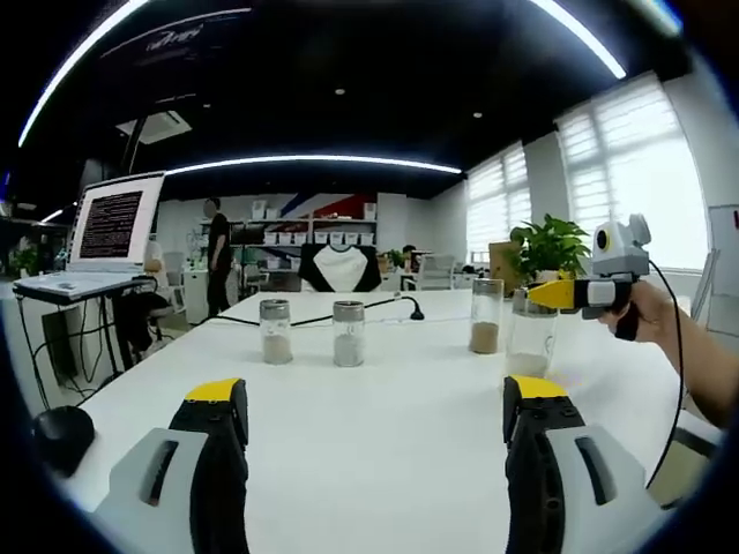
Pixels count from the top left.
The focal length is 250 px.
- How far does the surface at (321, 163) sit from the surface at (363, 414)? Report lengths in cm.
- 451.1 centimeters.
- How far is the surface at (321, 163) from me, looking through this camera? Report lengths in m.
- 4.026 meters.
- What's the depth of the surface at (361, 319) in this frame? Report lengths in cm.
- 33.0 centimeters.
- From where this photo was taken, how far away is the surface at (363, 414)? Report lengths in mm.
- 206 millimeters.
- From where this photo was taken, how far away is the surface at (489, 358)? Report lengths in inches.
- 13.3 inches.
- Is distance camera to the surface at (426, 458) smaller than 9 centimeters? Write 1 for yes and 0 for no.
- 0
